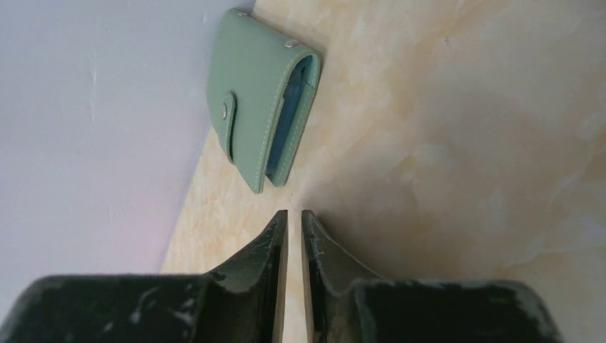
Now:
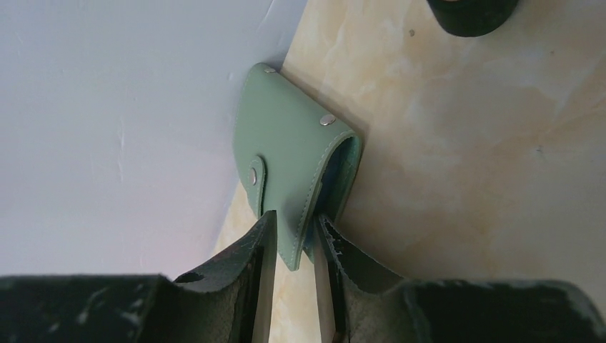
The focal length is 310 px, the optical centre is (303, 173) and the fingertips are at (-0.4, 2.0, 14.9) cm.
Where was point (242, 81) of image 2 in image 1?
[216, 26]
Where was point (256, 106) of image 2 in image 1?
[227, 45]
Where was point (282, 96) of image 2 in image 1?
[250, 32]
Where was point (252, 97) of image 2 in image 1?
[223, 38]
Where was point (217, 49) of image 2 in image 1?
out of view
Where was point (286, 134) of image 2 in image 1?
[252, 63]
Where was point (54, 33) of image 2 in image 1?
out of view
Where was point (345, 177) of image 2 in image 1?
[305, 98]
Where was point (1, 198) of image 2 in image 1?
out of view
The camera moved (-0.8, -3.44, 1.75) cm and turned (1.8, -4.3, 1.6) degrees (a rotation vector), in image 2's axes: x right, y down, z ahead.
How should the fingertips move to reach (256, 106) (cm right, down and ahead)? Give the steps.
Match in image 1: (227, 45)
Lens distortion: small
Corrected for the turn = (227, 45) rotated by (-1.8, 4.3, -1.6) degrees = (249, 60)
Disparity in y = 60 - 106 = -46 px
Pixels from centre = 60 - 173 = -113 px
Depth = (focal length * move down - pixels from centre * move ahead) / disparity = (310 * (-3.44) - (-113) * 1.75) / (-46) = (-1066.4 - (-197.75)) / (-46) = -868.65 / (-46) = 18.9 cm
Right of the camera = (x - centre x) * depth / focal length = (256 - 303) * 18.9 / 310 = -2.9 cm
Down from the camera = (y - centre y) * depth / focal length = (106 - 173) * 18.9 / 310 = -4.1 cm
From the fingertips = (right, down, depth) - fingertips = (-2.9, -4.1, 18.9) - (-0.4, 2.0, 14.9) = (-2.5, -6.1, 4.0) cm
Between the fingers? no
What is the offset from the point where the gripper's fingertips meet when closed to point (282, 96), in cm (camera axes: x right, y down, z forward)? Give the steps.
Match in image 1: (250, 32)
Lens distortion: small
Corrected for the turn = (250, 32) rotated by (-1.8, 4.3, -1.6) degrees = (271, 46)
Disparity in y = 46 - 96 = -50 px
Pixels from centre = 46 - 173 = -127 px
Depth = (focal length * move down - pixels from centre * move ahead) / disparity = (310 * (-3.44) - (-127) * 1.75) / (-50) = (-1066.4 - (-222.25)) / (-50) = -844.15 / (-50) = 16.9 cm
Right of the camera = (x - centre x) * depth / focal length = (282 - 303) * 16.9 / 310 = -1.1 cm
Down from the camera = (y - centre y) * depth / focal length = (96 - 173) * 16.9 / 310 = -4.2 cm
From the fingertips = (right, down, depth) - fingertips = (-1.1, -4.2, 16.9) - (-0.4, 2.0, 14.9) = (-0.7, -6.2, 2.0) cm
Between the fingers? no
